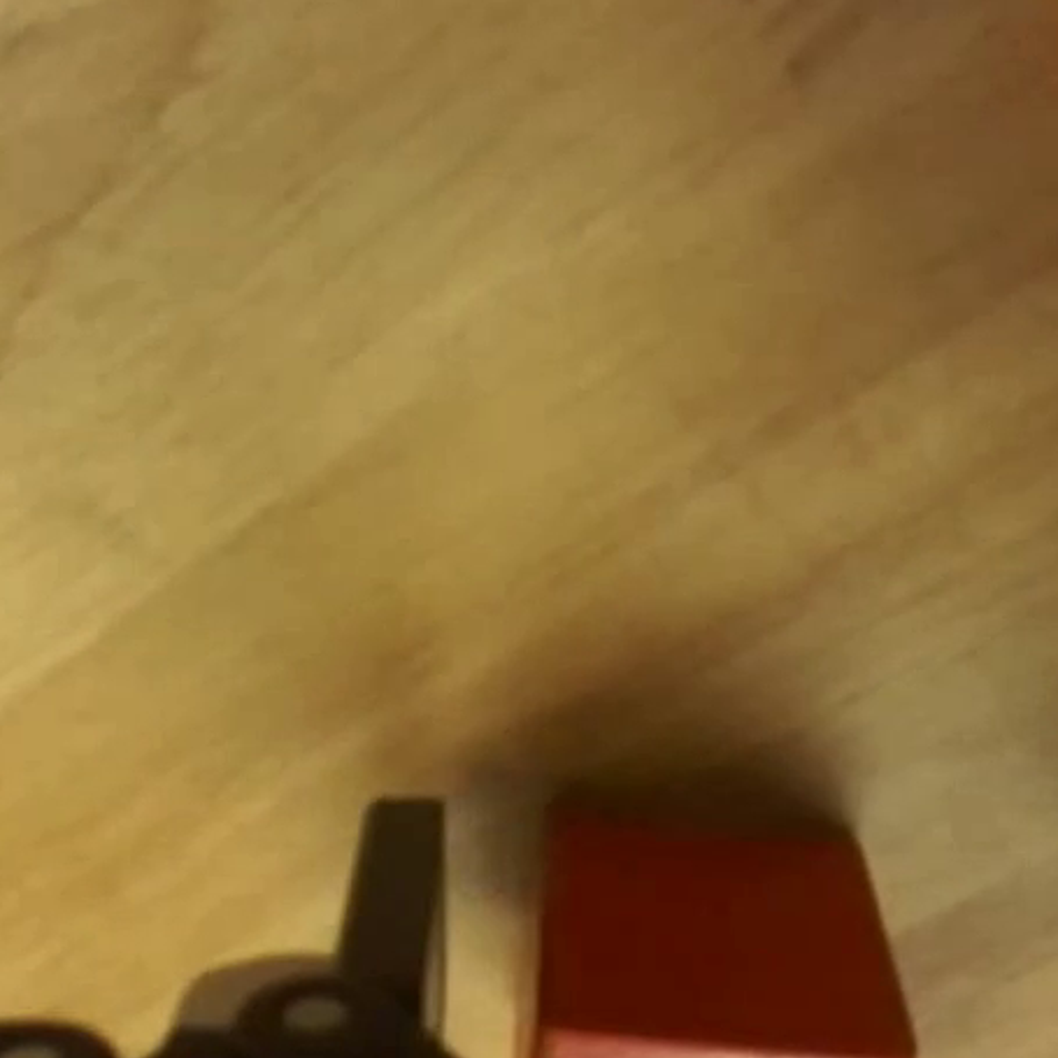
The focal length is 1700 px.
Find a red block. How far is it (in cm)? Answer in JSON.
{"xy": [728, 1012], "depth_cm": 14.8}
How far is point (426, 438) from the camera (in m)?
0.15
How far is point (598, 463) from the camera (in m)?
0.15
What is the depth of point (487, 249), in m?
0.14
